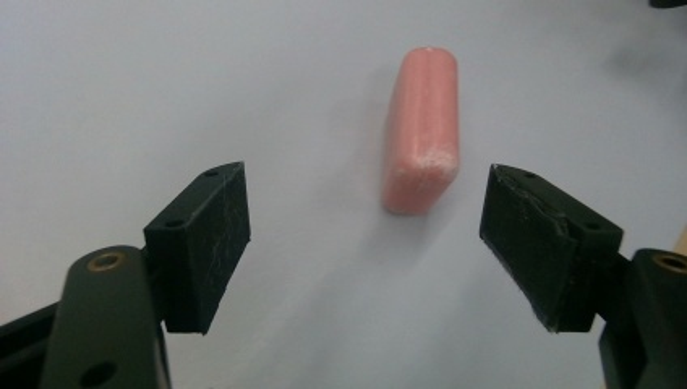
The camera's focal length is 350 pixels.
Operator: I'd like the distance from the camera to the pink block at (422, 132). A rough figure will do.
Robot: roughly 16 centimetres
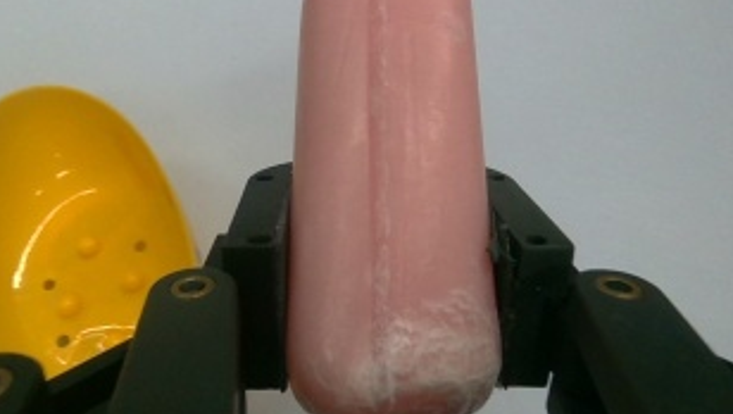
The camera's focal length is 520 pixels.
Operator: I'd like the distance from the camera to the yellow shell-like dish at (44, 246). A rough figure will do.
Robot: roughly 17 centimetres
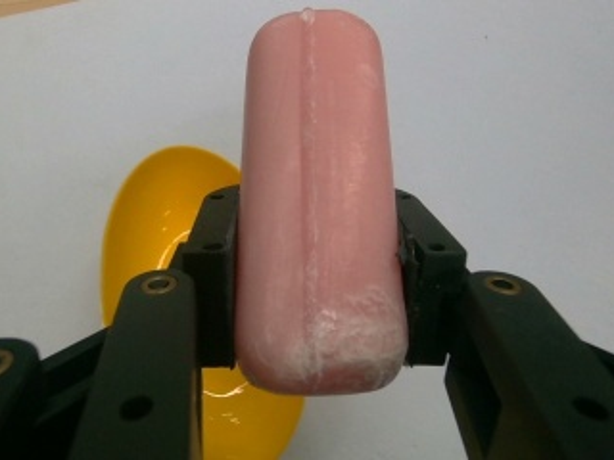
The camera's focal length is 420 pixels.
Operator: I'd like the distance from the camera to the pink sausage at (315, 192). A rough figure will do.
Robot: roughly 9 centimetres
